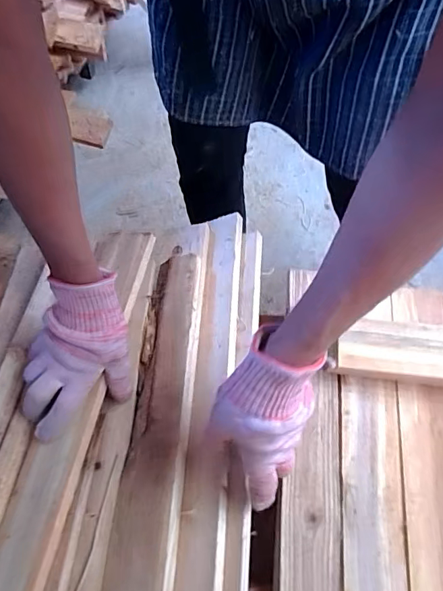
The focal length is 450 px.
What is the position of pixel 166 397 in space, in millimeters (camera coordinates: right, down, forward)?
(-62, 113, 480)

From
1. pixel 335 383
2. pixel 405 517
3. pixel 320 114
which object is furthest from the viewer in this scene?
pixel 320 114

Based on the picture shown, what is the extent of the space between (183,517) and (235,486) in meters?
0.06

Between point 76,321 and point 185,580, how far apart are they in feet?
0.89

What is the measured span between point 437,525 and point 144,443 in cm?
30.5

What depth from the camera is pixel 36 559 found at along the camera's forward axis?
394 mm

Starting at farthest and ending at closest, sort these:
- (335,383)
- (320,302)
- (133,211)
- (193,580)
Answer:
(133,211) > (335,383) > (193,580) > (320,302)

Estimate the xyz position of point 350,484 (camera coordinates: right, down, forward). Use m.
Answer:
(0.133, 0.199, 0.470)

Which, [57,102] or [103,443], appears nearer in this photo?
[57,102]

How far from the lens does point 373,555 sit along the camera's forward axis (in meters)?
0.44

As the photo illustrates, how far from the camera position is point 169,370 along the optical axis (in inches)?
19.46

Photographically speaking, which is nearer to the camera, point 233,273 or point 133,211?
point 233,273

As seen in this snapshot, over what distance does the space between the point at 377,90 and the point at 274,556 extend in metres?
0.50

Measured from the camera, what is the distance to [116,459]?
46.0 centimetres

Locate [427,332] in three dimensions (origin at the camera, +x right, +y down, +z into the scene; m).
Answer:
(0.227, 0.043, 0.517)

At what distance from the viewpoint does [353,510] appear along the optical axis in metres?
0.46

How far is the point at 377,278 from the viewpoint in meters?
0.31

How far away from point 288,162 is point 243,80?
0.61 meters

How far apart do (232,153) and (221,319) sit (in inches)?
10.80

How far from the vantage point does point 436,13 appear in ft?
1.52

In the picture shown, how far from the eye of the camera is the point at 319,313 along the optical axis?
33.2 cm

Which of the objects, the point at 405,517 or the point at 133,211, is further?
the point at 133,211

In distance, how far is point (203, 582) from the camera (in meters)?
0.40
